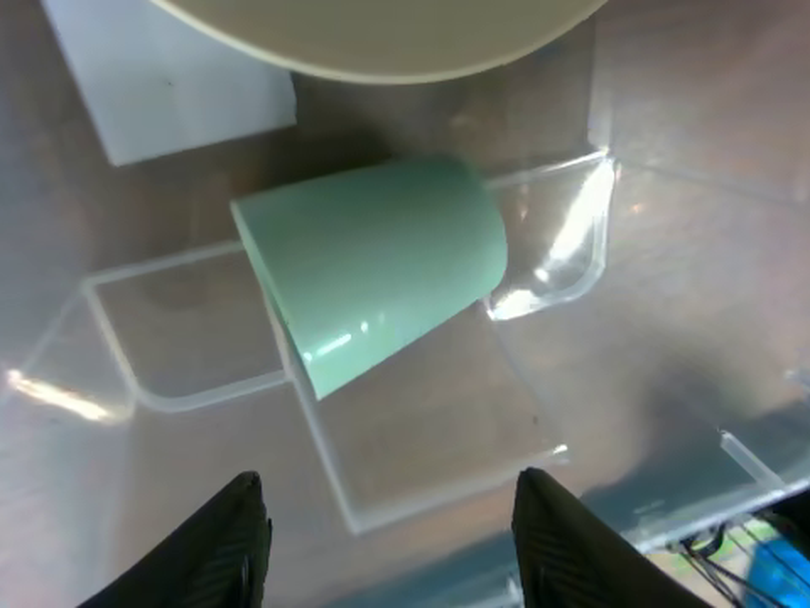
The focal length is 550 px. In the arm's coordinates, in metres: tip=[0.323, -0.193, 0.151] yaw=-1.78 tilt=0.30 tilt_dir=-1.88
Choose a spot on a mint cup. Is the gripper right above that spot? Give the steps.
Mint cup: pixel (373, 242)
Where the gripper would land: (308, 277)
Error right in the picture ≈ 0.023 m
Error up in the picture ≈ 0.006 m
Picture right, in the arm's axes = (cos(yaw), sin(yaw)) = (cos(-1.78), sin(-1.78)) = (-0.208, -0.978)
Picture up, in the arm's axes = (-sin(yaw), cos(yaw)) = (0.978, -0.208)
Move = error right × picture right + error up × picture up = 0.023 × (-0.208, -0.978) + 0.006 × (0.978, -0.208) = (0.001, -0.024) m
Goal = tip + move = (0.323, -0.193) + (0.001, -0.024) = (0.324, -0.217) m
Distance to move = √(0.001² + (-0.024)²) = 0.024 m
Lined up (within 0.02 m)? 0.024 ≥ 0.02, so no
